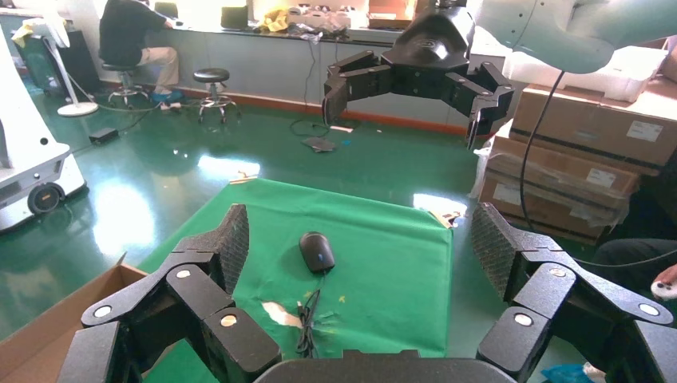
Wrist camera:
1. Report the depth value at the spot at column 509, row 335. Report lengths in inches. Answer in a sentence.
From the lens, the spot at column 509, row 335 is about 3.1 inches away.
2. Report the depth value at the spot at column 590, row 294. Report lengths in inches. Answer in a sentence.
From the lens, the spot at column 590, row 294 is about 3.9 inches away.
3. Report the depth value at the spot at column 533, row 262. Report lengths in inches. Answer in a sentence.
From the lens, the spot at column 533, row 262 is about 4.4 inches away.
